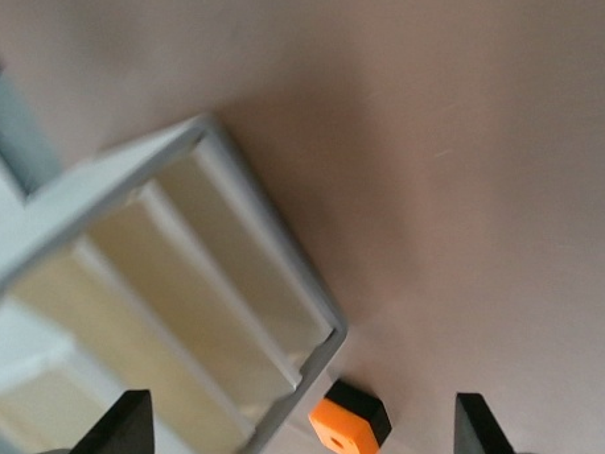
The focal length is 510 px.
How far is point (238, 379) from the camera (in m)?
0.511
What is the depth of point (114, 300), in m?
0.417
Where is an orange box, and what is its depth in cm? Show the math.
Position in the image: (348, 421)
Edges: (318, 401), (383, 442)
Span in the image = √((383 - 318)² + (442 - 401)²) = 77 px
True span ≈ 9.8 cm
Distance from the camera = focal length · true span / span in the image = 510 · 9.8 / 77 = 64.9 cm
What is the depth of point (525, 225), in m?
0.326
